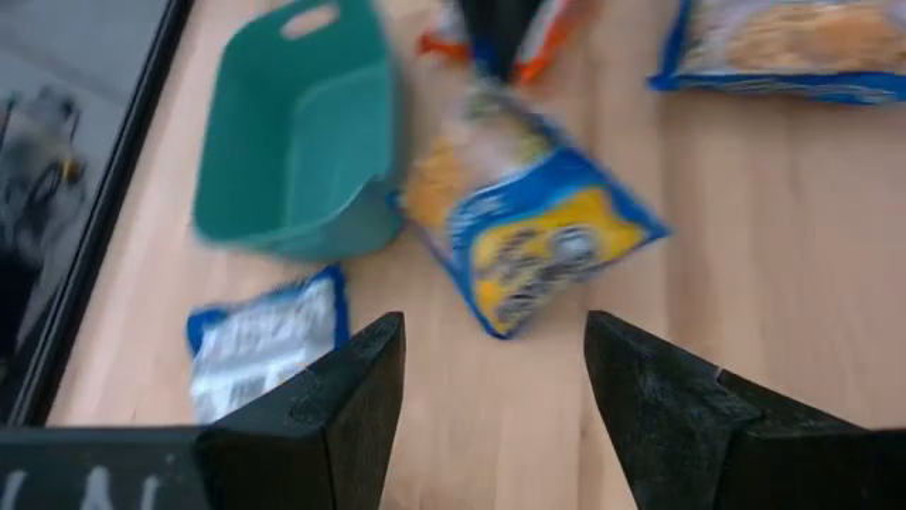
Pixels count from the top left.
If horizontal pixel positions are counted from the image's left edge, is the packet at 259,339's value smaller or larger than the gripper's?
A. larger
B. smaller
Answer: B. smaller
The packet at 259,339 would fall on which page of a book spread, right or left, if the image is printed as-is?
A. right
B. left
Answer: B. left
